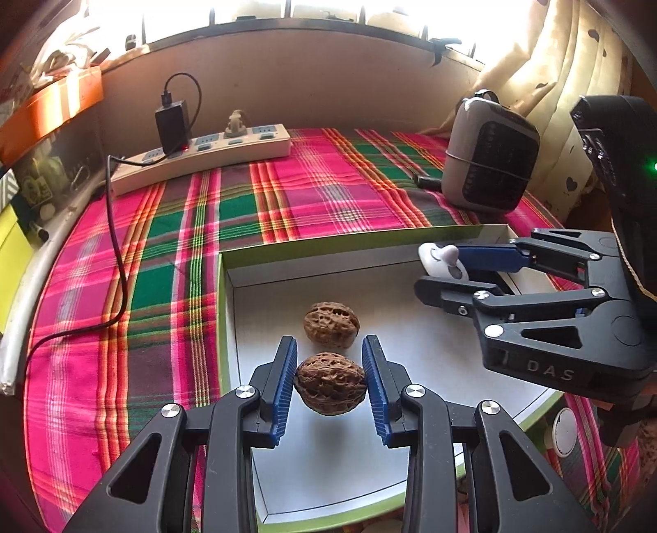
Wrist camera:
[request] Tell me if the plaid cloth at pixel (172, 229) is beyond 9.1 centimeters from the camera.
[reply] yes
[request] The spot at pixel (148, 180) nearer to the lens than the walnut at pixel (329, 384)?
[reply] no
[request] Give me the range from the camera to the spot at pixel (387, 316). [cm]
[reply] 15.9 centimeters
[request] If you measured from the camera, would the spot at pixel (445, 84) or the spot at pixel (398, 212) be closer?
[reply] the spot at pixel (398, 212)
